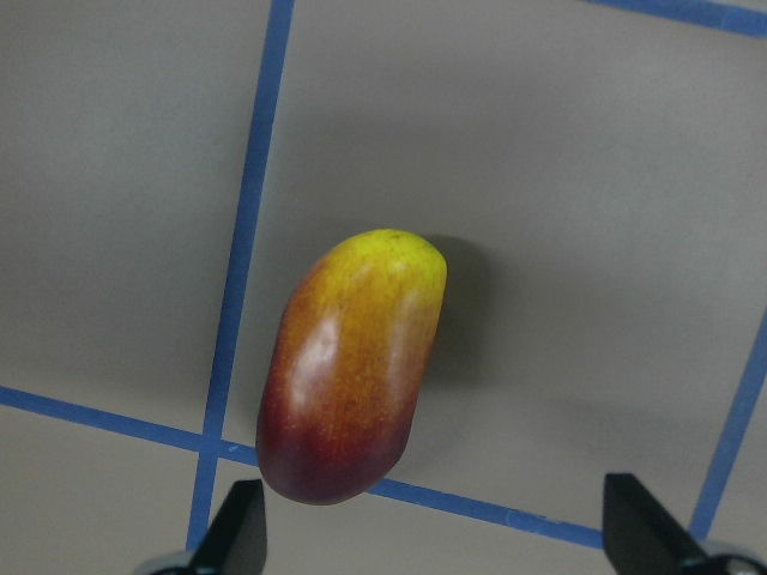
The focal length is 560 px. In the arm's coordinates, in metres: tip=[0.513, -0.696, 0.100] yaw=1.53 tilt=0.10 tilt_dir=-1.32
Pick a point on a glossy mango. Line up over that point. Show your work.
Glossy mango: pixel (351, 365)
Spot straight below the gripper: (435, 383)
Error right in the picture ≈ -0.029 m
Error up in the picture ≈ 0.025 m
Picture right, in the arm's axes = (cos(yaw), sin(yaw)) = (cos(1.53), sin(1.53)) = (0.041, 0.999)
Picture up, in the arm's axes = (-sin(yaw), cos(yaw)) = (-0.999, 0.041)
Move = error right · picture right + error up · picture up = -0.029 · (0.041, 0.999) + 0.025 · (-0.999, 0.041) = (-0.026, -0.028) m
Goal = tip + move = (0.513, -0.696) + (-0.026, -0.028) = (0.487, -0.724) m
Distance to move = √((-0.026)² + (-0.028)²) = 0.038 m
Already lined up (within 0.02 m)? 0.038 ≥ 0.02, so no
